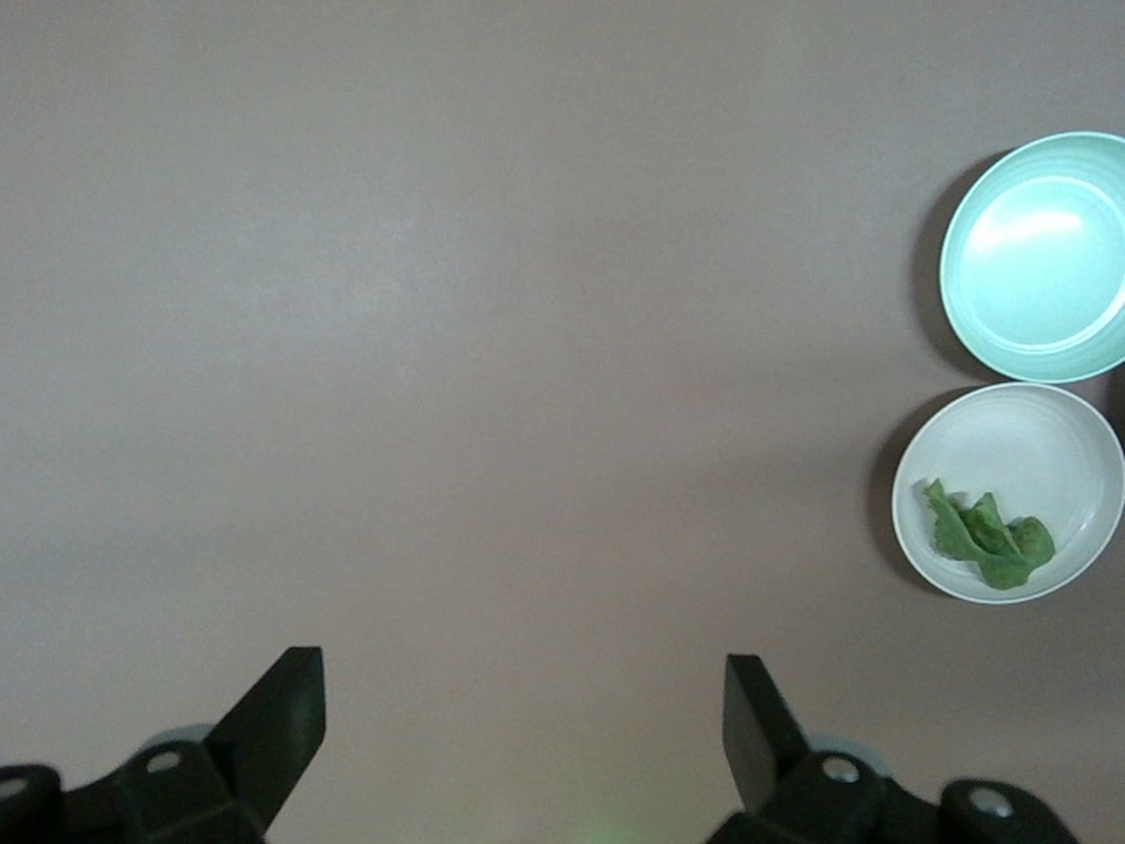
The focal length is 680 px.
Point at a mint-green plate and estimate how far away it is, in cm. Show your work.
Pixel: (1032, 254)
Opposite edges: (1032, 143), (1032, 380)
Span in pixels = 380 - 143 = 237 px
Actual span ≈ 19.0 cm
Distance = focal length · actual span / span in pixels = 680 · 19.0 / 237 = 54.5 cm
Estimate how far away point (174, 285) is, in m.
0.60
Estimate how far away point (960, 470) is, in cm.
59.7
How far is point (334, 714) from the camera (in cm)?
66.5
